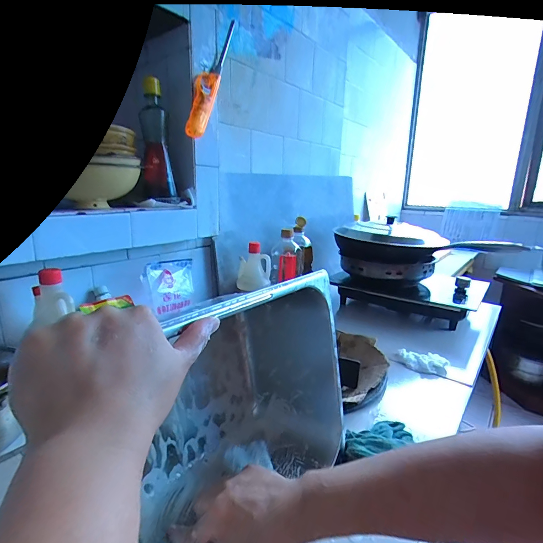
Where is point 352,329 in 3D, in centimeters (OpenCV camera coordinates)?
(28.3, 20.4, 116.8)

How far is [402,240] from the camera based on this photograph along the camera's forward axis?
0.911 metres

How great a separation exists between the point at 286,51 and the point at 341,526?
43.09 inches

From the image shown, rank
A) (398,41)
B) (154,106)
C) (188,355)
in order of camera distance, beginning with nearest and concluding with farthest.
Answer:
(188,355)
(154,106)
(398,41)

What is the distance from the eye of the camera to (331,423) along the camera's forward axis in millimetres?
446

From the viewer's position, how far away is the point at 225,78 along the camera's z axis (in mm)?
806

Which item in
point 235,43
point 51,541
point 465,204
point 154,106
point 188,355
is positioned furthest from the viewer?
point 465,204

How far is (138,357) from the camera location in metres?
0.195

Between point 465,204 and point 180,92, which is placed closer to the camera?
point 180,92

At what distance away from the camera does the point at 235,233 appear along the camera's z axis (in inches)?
35.40

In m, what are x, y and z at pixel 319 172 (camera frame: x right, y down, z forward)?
(0.172, -0.357, 1.204)

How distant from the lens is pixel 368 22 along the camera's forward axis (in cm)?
144.3

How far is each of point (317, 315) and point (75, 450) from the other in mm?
314

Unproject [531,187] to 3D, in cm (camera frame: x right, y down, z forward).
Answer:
(135.2, -43.7, 173.5)

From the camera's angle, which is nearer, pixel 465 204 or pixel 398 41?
pixel 398 41

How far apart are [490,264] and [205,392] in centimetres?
186.5

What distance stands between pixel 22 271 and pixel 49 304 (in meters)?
0.082

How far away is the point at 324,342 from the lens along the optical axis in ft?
1.442

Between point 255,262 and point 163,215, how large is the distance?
0.272 m

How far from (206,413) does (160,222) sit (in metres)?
0.374

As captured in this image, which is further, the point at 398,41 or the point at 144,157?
the point at 398,41

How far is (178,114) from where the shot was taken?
668mm

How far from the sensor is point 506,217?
6.022 ft
